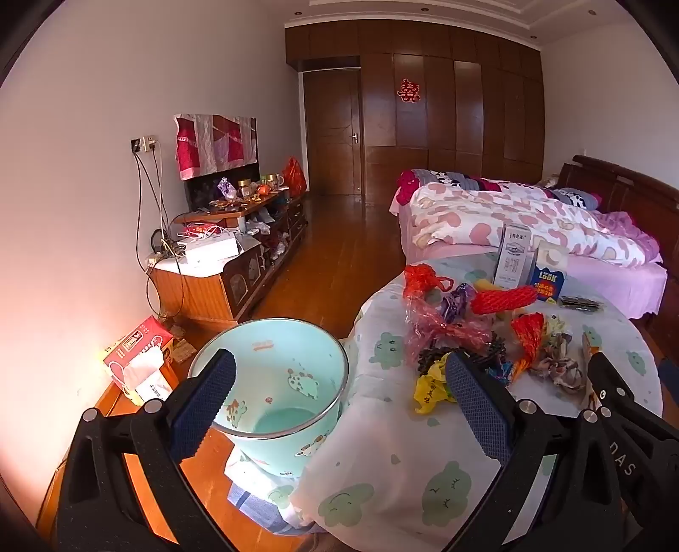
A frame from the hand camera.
- viewer distance to the point at x=481, y=79: 233.4 centimeters
- the point at x=400, y=340–the point at x=396, y=249 distance: 191.4 centimeters
- depth at the point at x=552, y=223: 97.2 centimeters
- the point at x=396, y=249 range from camera: 219.0 centimeters
